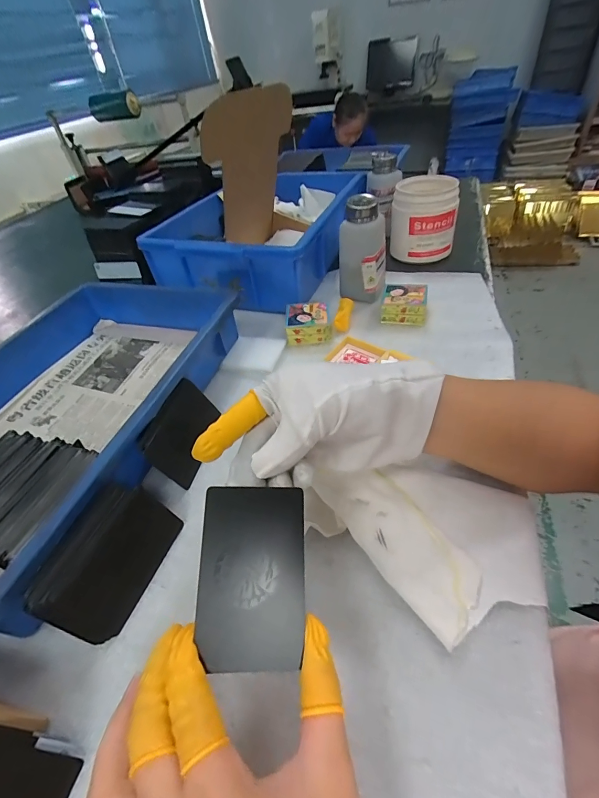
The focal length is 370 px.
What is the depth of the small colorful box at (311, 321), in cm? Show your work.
Edges: (285, 325), (331, 325)
Physical span ≈ 5.9 cm
Apparent span = 331 - 285 = 46 px
Distance = focal length · physical span / apparent span = 370 · 5.9 / 46 = 47.5 cm
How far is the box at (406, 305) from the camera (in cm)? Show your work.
Edges: (381, 305), (427, 305)
Physical span ≈ 5.9 cm
Apparent span = 427 - 381 = 46 px
Distance = focal length · physical span / apparent span = 370 · 5.9 / 46 = 47.5 cm
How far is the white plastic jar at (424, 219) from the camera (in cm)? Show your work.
Edges: (424, 175), (424, 264)
Physical span ≈ 14.0 cm
Apparent span = 264 - 175 = 89 px
Distance = focal length · physical span / apparent span = 370 · 14.0 / 89 = 58.2 cm
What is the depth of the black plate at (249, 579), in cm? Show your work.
Edges: (250, 487), (249, 672)
Physical span ≈ 9.6 cm
Apparent span = √((250 - 249)² + (672 - 487)²) = 185 px
Distance = focal length · physical span / apparent span = 370 · 9.6 / 185 = 19.2 cm
